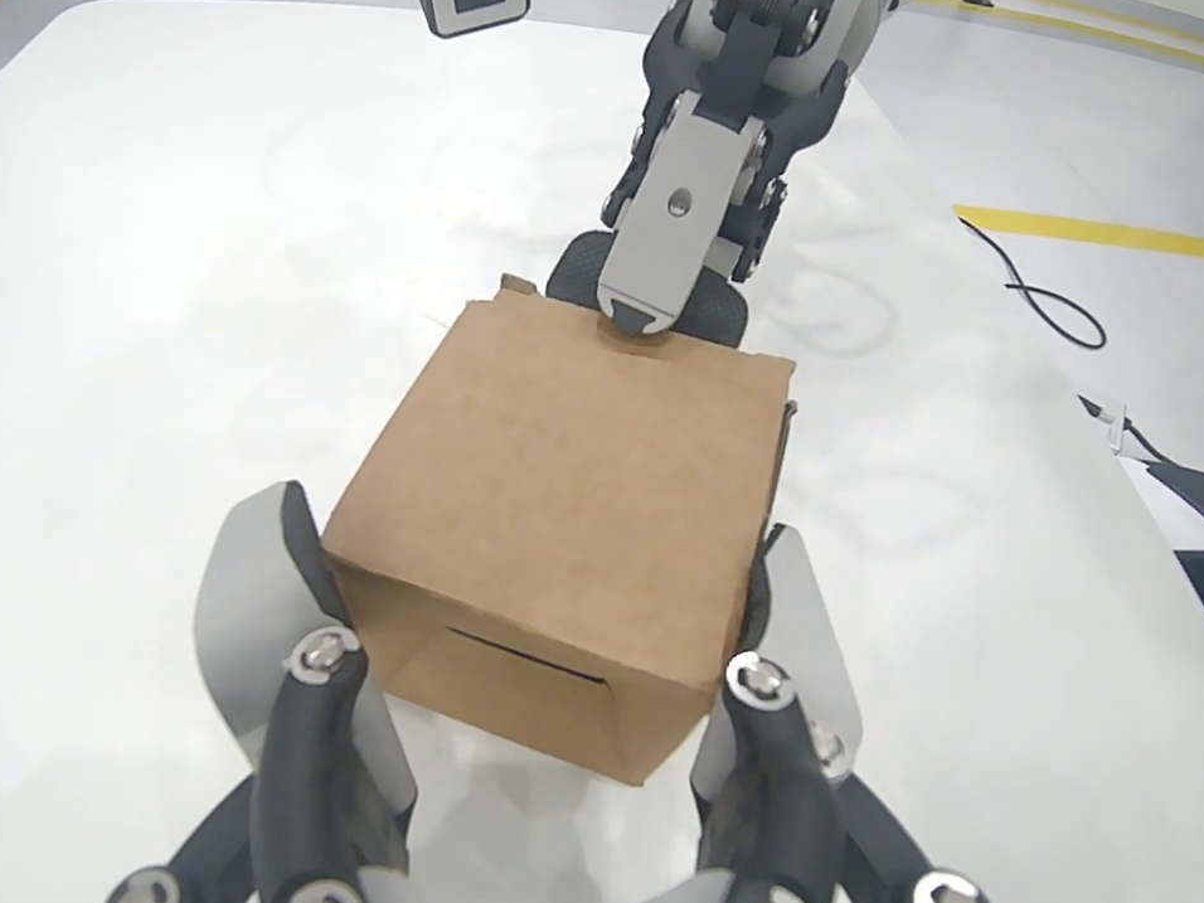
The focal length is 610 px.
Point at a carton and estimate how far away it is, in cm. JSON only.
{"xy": [573, 471], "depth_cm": 12.3}
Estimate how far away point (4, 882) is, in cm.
14.1
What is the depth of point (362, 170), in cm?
31.3
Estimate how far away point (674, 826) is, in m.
0.17
